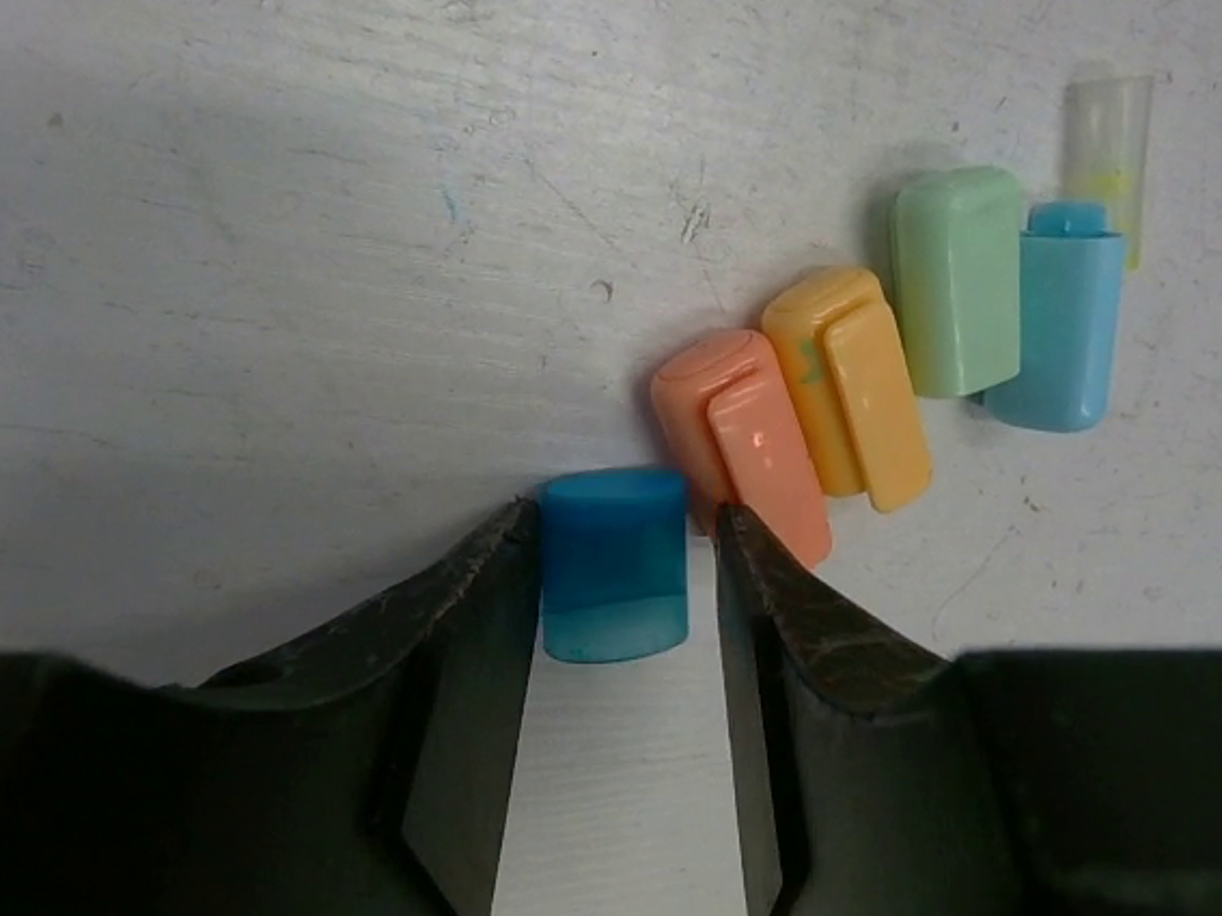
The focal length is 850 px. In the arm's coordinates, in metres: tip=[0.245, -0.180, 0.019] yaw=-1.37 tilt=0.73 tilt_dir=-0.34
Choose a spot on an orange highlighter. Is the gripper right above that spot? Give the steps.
Orange highlighter: pixel (723, 401)
Spot straight below the gripper: (625, 521)
Offset right in the image ≈ 0.015 m
Offset up in the image ≈ 0.022 m
Image right, in the arm's axes = (cos(yaw), sin(yaw)) = (cos(-1.37), sin(-1.37)) = (0.199, -0.980)
Image up, in the arm's axes = (-sin(yaw), cos(yaw)) = (0.980, 0.199)
Move = offset right * image right + offset up * image up = 0.015 * (0.199, -0.980) + 0.022 * (0.980, 0.199) = (0.025, -0.010) m
Goal = tip + move = (0.245, -0.180) + (0.025, -0.010) = (0.270, -0.190) m
Length of the move = sqrt(0.025^2 + (-0.010)^2) = 0.027 m
Lined up (within 0.02 m)? 0.027 >= 0.02, so no
